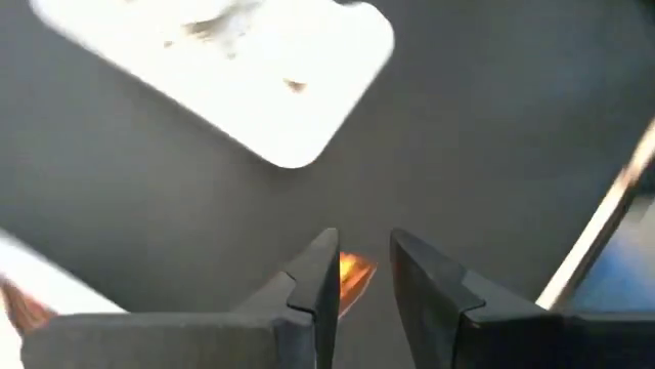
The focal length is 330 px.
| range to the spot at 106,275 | 27 centimetres. |
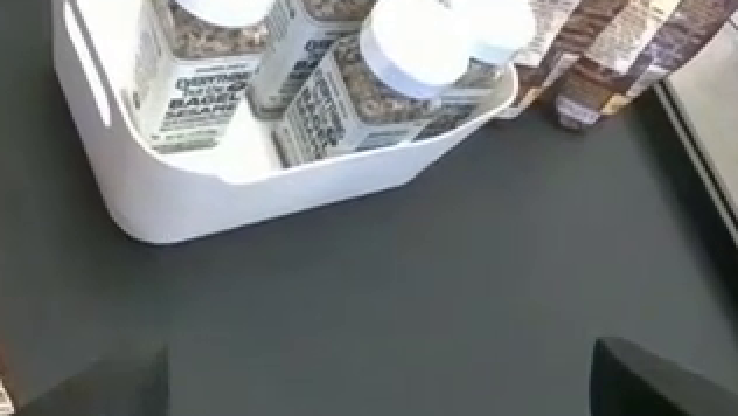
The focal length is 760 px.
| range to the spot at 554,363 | 41 centimetres. |
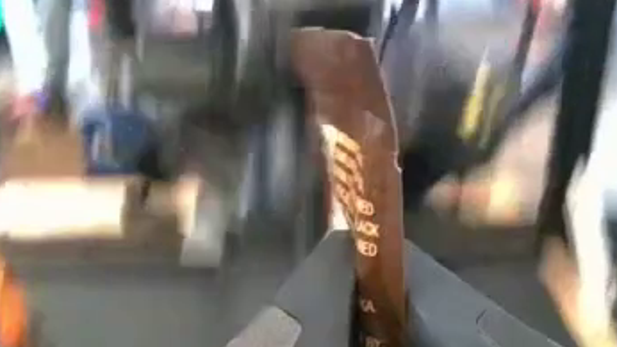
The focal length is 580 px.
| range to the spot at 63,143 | 234 centimetres. |
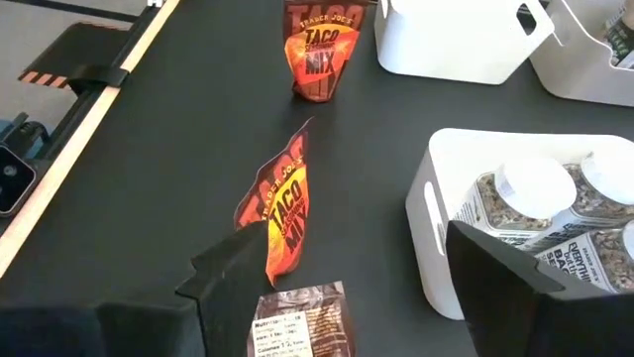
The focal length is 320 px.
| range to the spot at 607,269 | 20 centimetres. |
